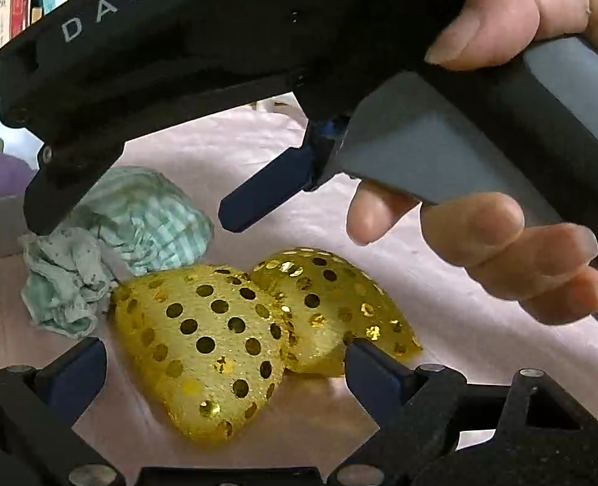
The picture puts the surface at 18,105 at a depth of 0.082 m.
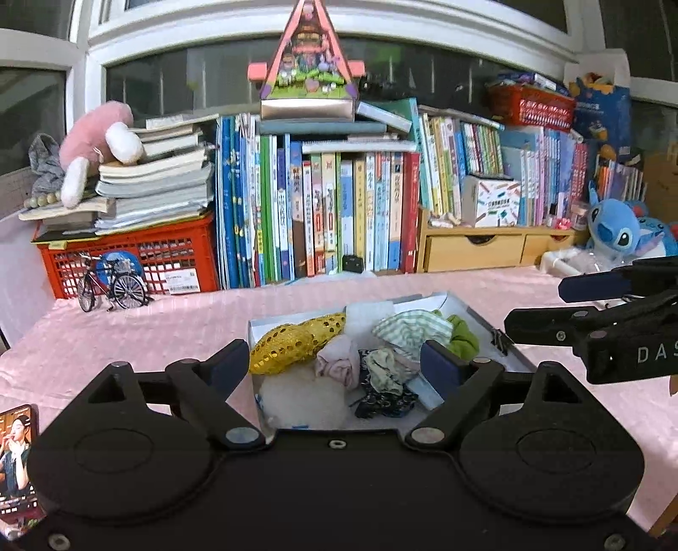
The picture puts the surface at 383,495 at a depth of 0.043 m.
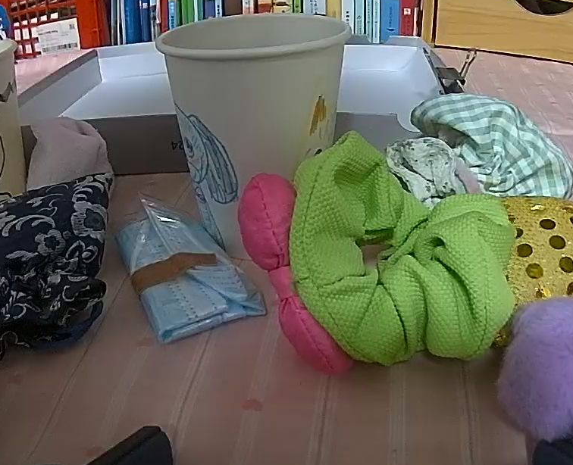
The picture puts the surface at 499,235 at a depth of 0.164 m.
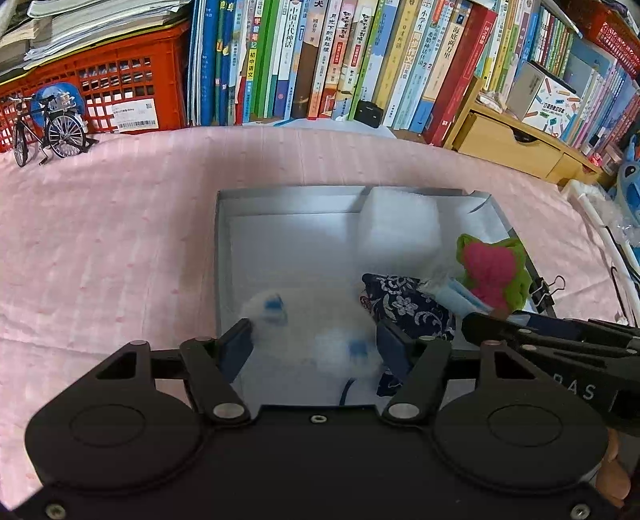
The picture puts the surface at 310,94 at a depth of 0.356 m.
